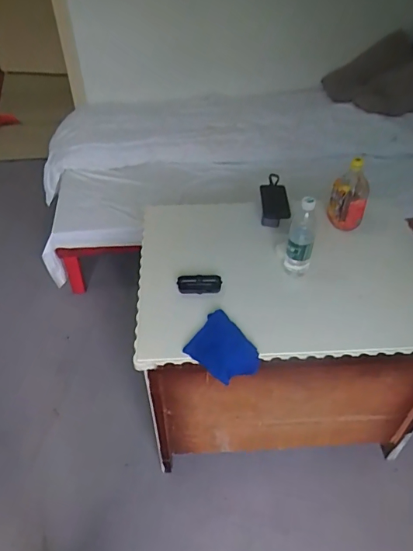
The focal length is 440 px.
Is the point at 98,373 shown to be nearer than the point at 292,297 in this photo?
No

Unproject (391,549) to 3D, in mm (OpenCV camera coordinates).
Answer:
(509, 755, 1204)

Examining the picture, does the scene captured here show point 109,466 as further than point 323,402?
Yes

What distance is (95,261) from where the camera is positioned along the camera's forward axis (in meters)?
2.039

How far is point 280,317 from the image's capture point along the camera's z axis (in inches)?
42.84

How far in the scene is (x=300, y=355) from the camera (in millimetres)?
957

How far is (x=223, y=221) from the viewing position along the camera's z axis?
1225 millimetres

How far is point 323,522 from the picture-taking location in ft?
4.051

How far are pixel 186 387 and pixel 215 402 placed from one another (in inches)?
4.18

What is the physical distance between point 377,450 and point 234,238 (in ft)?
2.654

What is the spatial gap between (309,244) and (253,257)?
191mm

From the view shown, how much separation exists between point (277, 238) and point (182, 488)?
79.8 cm

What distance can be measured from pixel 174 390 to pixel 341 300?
468 mm

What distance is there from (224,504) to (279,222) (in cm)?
83.3

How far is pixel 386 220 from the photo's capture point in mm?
1158

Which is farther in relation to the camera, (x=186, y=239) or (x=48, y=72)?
(x=48, y=72)

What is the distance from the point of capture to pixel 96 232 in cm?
162.4

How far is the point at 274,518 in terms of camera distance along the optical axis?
1.246 meters

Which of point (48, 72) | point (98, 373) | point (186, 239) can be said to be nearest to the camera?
point (186, 239)

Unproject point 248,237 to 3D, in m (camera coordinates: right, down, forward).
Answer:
(0.118, -0.107, 1.221)

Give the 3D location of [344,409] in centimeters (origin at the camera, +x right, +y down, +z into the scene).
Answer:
(36.7, 35.7, 116.7)

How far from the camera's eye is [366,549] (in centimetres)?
120.0

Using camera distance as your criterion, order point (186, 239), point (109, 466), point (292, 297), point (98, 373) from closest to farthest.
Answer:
1. point (292, 297)
2. point (186, 239)
3. point (109, 466)
4. point (98, 373)
